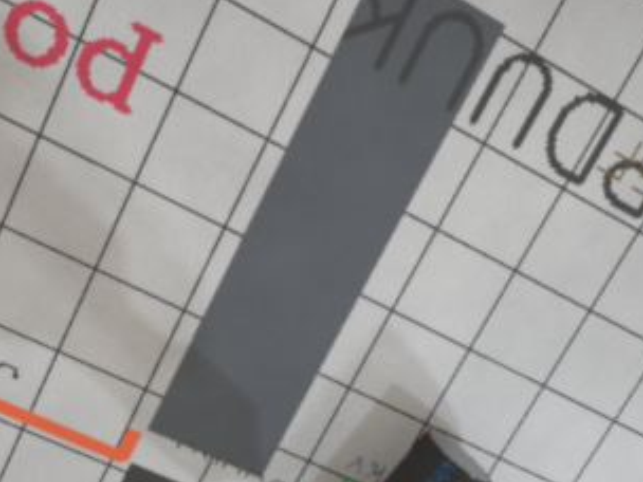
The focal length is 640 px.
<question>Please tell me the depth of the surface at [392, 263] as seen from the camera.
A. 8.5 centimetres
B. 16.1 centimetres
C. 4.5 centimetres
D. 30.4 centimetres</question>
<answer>B</answer>
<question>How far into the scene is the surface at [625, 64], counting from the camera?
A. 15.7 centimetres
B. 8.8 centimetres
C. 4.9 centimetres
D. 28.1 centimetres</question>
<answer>A</answer>
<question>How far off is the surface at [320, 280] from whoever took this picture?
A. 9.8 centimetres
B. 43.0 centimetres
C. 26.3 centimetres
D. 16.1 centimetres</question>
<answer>D</answer>
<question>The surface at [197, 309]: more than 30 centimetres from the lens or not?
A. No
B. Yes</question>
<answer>A</answer>
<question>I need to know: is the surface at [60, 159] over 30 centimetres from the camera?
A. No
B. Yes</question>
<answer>A</answer>
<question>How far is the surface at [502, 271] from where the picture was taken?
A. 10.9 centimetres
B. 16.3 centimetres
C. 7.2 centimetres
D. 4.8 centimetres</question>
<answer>B</answer>
